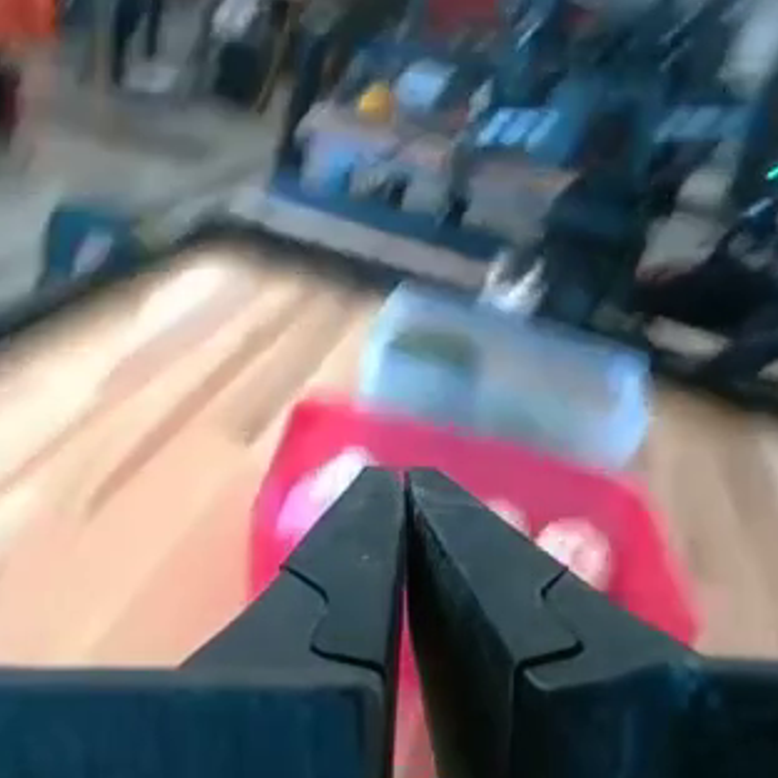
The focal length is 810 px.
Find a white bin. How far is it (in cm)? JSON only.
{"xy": [475, 370], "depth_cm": 51.3}
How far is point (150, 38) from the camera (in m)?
4.909
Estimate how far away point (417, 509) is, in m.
0.089
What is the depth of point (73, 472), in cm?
42.1
